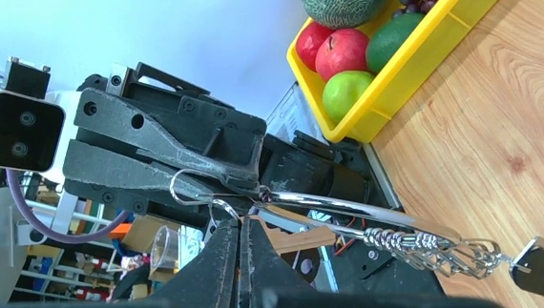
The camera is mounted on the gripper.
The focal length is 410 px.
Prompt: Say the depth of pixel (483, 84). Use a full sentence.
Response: Along the camera's viewing axis, pixel (483, 84) is 16.9 inches out.

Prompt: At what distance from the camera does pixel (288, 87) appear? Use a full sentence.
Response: The range from the camera to pixel (288, 87) is 30.5 inches.

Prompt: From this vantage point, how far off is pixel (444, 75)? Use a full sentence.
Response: As far as I can tell, pixel (444, 75) is 18.7 inches from the camera.

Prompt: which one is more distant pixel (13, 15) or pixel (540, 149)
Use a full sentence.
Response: Of pixel (13, 15) and pixel (540, 149), the more remote from the camera is pixel (13, 15).

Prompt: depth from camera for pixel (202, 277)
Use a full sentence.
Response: From the lens, pixel (202, 277) is about 3.4 inches away.

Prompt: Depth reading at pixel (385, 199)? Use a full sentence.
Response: Pixel (385, 199) appears at a camera distance of 19.0 inches.

